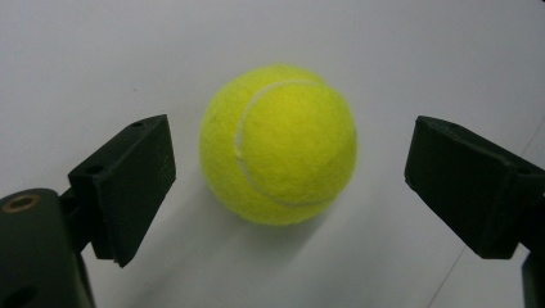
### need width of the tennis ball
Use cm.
6.0

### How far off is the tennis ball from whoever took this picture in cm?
9.1

